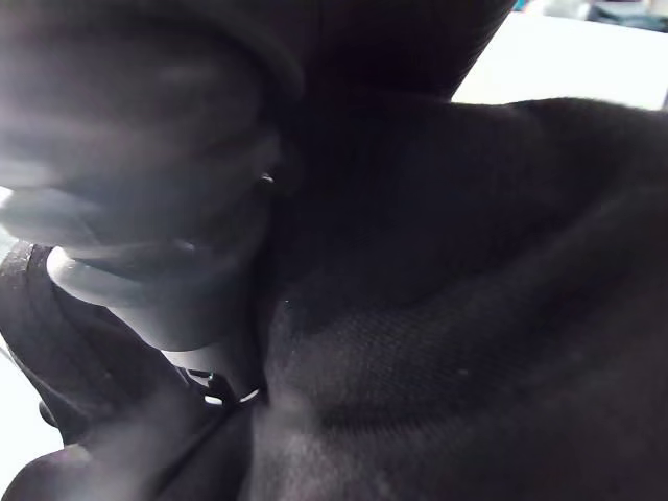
Operator: the depth at point (516, 401) in meters? Roughly is fine.
Robot: It's 0.04 m away.
Operator: How much distance separates the camera from point (559, 453) in meters? Roughly is fine.
Robot: Approximately 0.04 m.
Operator: What is the true 3D distance from point (165, 429) to point (555, 374) in meters? Roughly is fine.
Robot: ~0.09 m
Operator: Point (570, 228) to point (572, 448), how far in meters? Roughly is fine.
Robot: Approximately 0.03 m.
Operator: Report the depth value at point (570, 228). Measure in meters. Roughly is fine.
Robot: About 0.05 m.
Operator: Tell me the distance from the viewpoint to point (165, 429). Measure in meters. Roughly is fine.
Robot: Point (165, 429) sits about 0.08 m away.
